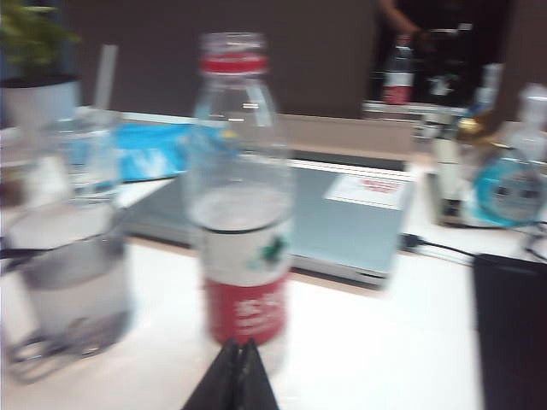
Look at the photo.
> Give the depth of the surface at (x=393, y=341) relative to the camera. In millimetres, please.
Roughly 308 millimetres
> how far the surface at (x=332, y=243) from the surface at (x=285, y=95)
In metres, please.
Roughly 0.455 metres
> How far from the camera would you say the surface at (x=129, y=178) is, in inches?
Roughly 23.8 inches
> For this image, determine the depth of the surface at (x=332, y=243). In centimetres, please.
Roughly 39.8 centimetres
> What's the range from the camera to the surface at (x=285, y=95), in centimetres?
Roughly 77.2 centimetres
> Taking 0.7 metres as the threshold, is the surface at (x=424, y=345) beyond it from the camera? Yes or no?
No
